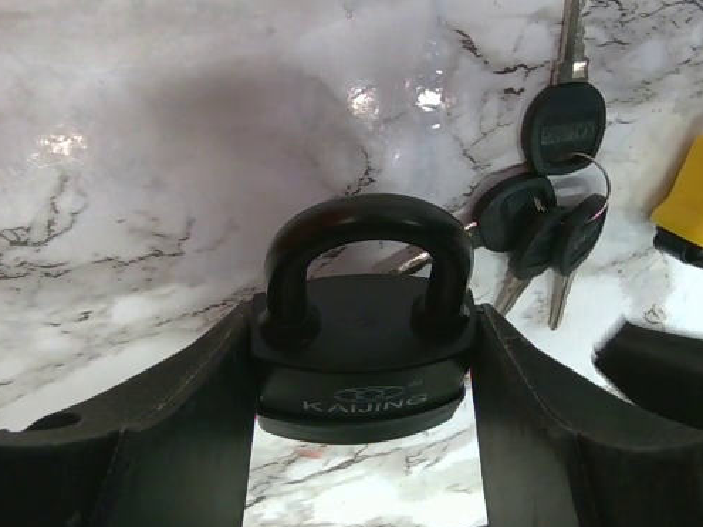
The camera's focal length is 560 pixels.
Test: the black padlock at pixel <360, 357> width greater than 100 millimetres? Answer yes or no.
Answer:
No.
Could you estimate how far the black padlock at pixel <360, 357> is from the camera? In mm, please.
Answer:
119 millimetres.
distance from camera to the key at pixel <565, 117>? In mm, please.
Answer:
167 millimetres.
